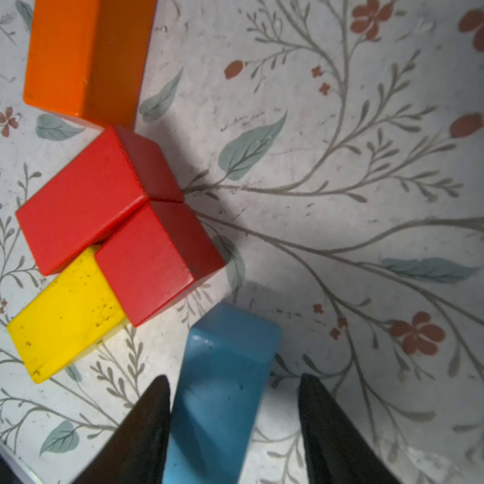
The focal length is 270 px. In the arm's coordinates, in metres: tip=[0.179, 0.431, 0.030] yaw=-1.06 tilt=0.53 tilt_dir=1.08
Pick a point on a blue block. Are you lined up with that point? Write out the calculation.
Blue block: pixel (220, 389)
Spot straight below the gripper: (239, 392)
Error right in the picture: about -0.004 m
Error up in the picture: about 0.006 m
Picture right, in the arm's axes = (cos(yaw), sin(yaw)) = (cos(-1.06), sin(-1.06)) = (0.489, -0.872)
Picture up, in the arm's axes = (-sin(yaw), cos(yaw)) = (0.872, 0.489)
Move = error right * picture right + error up * picture up = -0.004 * (0.489, -0.872) + 0.006 * (0.872, 0.489) = (0.003, 0.006) m
New position = tip + move = (0.179, 0.431) + (0.003, 0.006) = (0.182, 0.437) m
Distance to move = sqrt(0.003^2 + 0.006^2) = 0.007 m
Lined up (within 0.02 m)? 0.007 < 0.02, so yes
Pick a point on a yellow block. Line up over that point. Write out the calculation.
Yellow block: pixel (64, 319)
Spot straight below the gripper: (239, 392)
Error right in the picture: about -0.068 m
Error up in the picture: about 0.021 m
Picture right, in the arm's axes = (cos(yaw), sin(yaw)) = (cos(-1.06), sin(-1.06)) = (0.489, -0.872)
Picture up, in the arm's axes = (-sin(yaw), cos(yaw)) = (0.872, 0.489)
Move = error right * picture right + error up * picture up = -0.068 * (0.489, -0.872) + 0.021 * (0.872, 0.489) = (-0.015, 0.070) m
New position = tip + move = (0.179, 0.431) + (-0.015, 0.070) = (0.164, 0.501) m
Distance to move = sqrt((-0.015)^2 + 0.070^2) = 0.072 m
Lined up before moving (within 0.02 m)? 0.072 >= 0.02, so no
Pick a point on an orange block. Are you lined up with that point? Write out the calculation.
Orange block: pixel (84, 55)
Spot straight below the gripper: (239, 392)
Error right in the picture: about -0.052 m
Error up in the picture: about 0.109 m
Picture right, in the arm's axes = (cos(yaw), sin(yaw)) = (cos(-1.06), sin(-1.06)) = (0.489, -0.872)
Picture up, in the arm's axes = (-sin(yaw), cos(yaw)) = (0.872, 0.489)
Move = error right * picture right + error up * picture up = -0.052 * (0.489, -0.872) + 0.109 * (0.872, 0.489) = (0.070, 0.099) m
New position = tip + move = (0.179, 0.431) + (0.070, 0.099) = (0.249, 0.530) m
Distance to move = sqrt(0.070^2 + 0.099^2) = 0.121 m
Lined up (within 0.02 m)? 0.121 >= 0.02, so no
